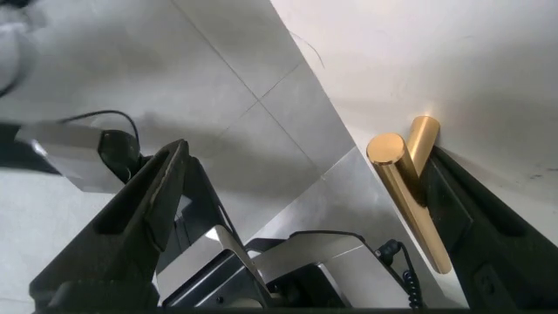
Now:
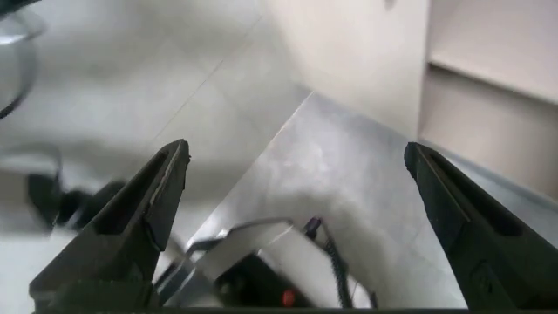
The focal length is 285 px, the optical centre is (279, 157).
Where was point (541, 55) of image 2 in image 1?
out of view
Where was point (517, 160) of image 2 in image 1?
out of view
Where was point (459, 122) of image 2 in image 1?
out of view
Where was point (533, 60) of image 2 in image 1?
out of view
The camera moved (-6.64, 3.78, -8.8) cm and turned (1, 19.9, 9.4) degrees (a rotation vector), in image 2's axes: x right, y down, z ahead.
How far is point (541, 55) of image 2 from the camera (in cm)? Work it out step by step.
Match in image 1: out of view, so can't triangulate
Depth: about 44.1 cm
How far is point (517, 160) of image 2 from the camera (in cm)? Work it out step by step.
Match in image 1: out of view, so can't triangulate
Depth: about 61.9 cm
